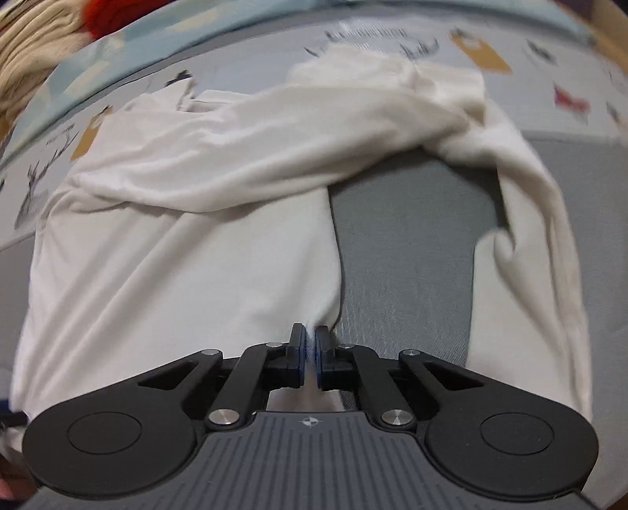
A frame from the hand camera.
The spot at column 115, row 81 appears at a camera distance of 442 mm.
Seen from the camera, the spot at column 489, row 352 lies at a depth of 153 mm.
The 3D distance between the spot at column 362, row 197 and the spot at column 239, row 288 comes to 111 mm.
Measured in 3D, the distance from the spot at column 320, row 222 to the spot at column 482, row 273 is 120 mm.
The straight-line distance between the spot at column 307, row 317 and the spot at column 115, row 81 is 656 mm.
